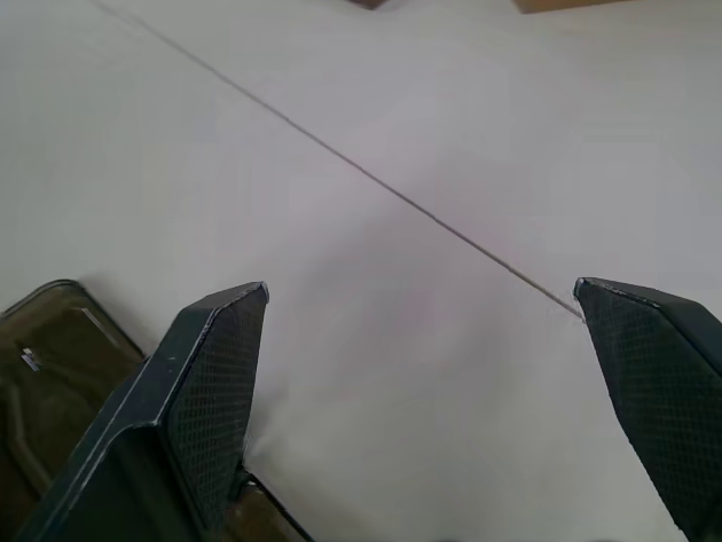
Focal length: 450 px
nearer the camera, point (259, 291) or point (213, 97) - Point (259, 291)
more distant of point (470, 238) / point (605, 300) - Point (470, 238)
lens-to-point (637, 379) distance - 0.079 metres
point (189, 339) / point (605, 300) distance - 0.078 metres
farther from camera (point (308, 427) vs point (189, 339)) - Point (308, 427)
